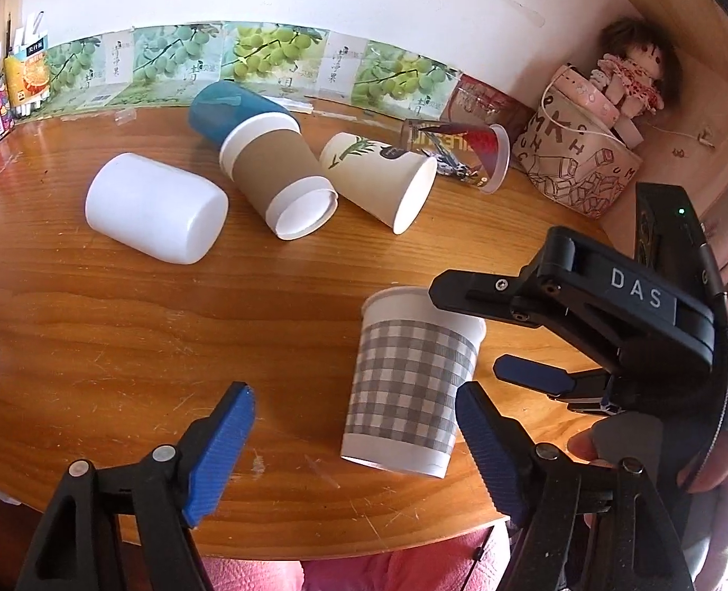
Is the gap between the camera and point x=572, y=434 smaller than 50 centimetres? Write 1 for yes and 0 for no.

1

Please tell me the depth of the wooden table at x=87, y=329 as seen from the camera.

Around 14.9 centimetres.

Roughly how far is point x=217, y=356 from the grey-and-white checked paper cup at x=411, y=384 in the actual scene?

Around 11.1 centimetres.

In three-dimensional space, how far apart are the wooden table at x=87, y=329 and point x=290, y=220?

Around 15.7 centimetres.

